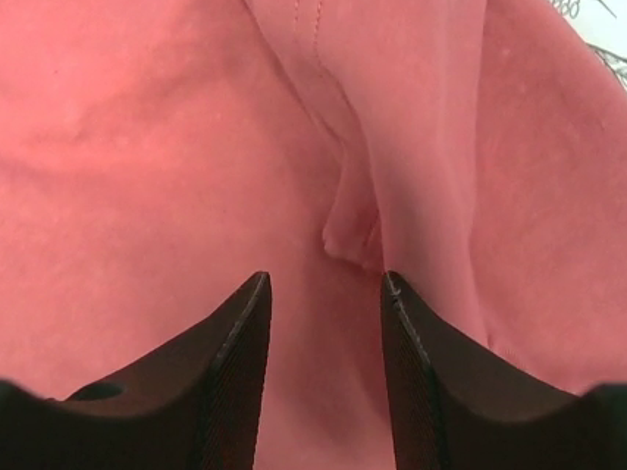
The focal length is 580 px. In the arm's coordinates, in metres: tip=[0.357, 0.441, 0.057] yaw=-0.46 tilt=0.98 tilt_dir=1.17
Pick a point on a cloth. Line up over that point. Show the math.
Cloth: at (190, 71)
Going straight down, the gripper lands at: (333, 283)
Offset right in the picture ≈ -0.049 m
Offset up in the picture ≈ 0.070 m
Picture right, in the arm's axes = (cos(yaw), sin(yaw)) = (cos(-0.46), sin(-0.46)) = (0.896, -0.444)
Picture up, in the arm's axes = (-sin(yaw), cos(yaw)) = (0.444, 0.896)
Move = offset right * picture right + offset up * picture up = -0.049 * (0.896, -0.444) + 0.070 * (0.444, 0.896) = (-0.013, 0.084) m
Target = tip + move = (0.357, 0.441) + (-0.013, 0.084) = (0.344, 0.525) m
Length of the move = sqrt((-0.013)^2 + 0.084^2) = 0.085 m
Lined up before the move (within 0.02 m)? 0.085 >= 0.02, so no
